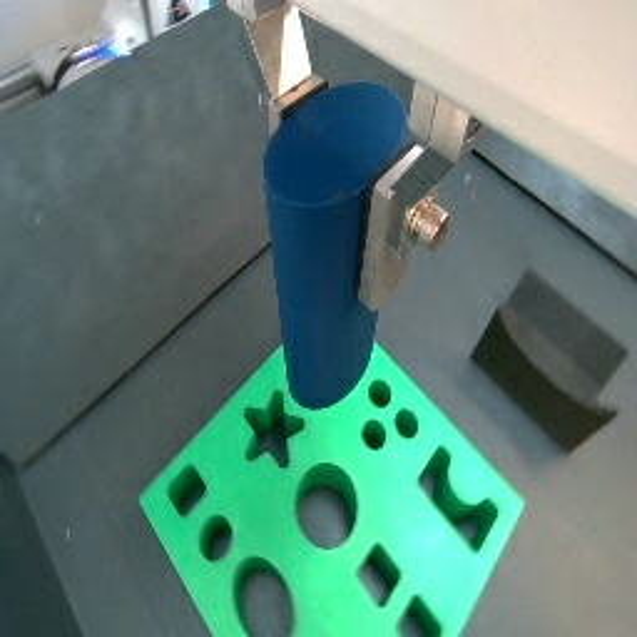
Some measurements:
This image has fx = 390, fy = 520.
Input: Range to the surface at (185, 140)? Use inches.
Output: It's 16.8 inches away.
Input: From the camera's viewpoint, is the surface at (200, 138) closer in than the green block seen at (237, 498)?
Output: no
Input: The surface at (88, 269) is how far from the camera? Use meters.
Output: Roughly 0.386 meters from the viewpoint.
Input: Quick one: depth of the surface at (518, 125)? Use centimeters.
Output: I'd estimate 6.5 centimeters.
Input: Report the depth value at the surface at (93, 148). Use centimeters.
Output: About 38.1 centimeters from the camera.
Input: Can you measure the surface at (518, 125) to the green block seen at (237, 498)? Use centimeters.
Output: Close to 30.7 centimeters.
